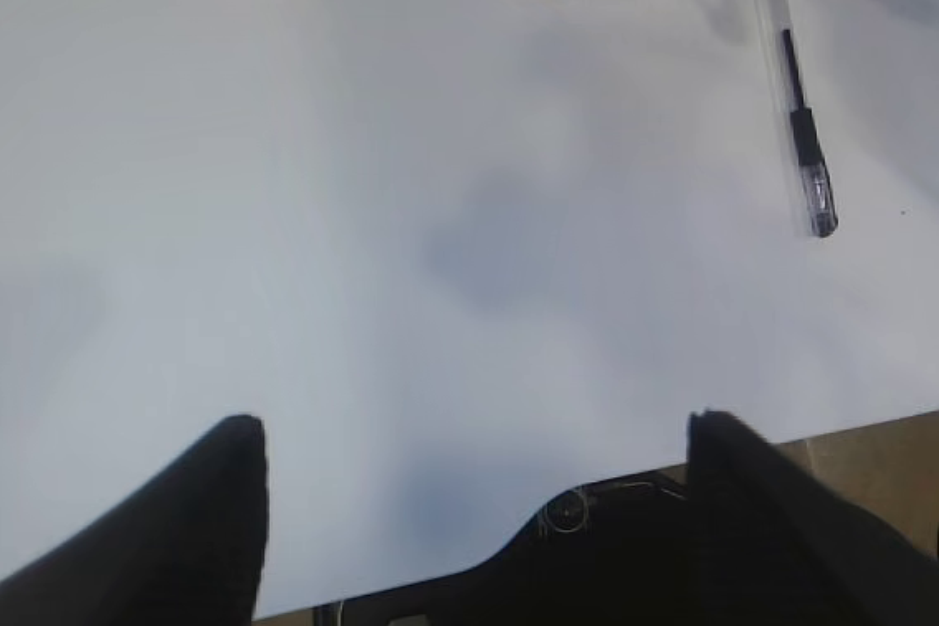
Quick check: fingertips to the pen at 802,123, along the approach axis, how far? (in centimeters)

32.4 cm.

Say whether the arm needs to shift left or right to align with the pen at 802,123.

Right.

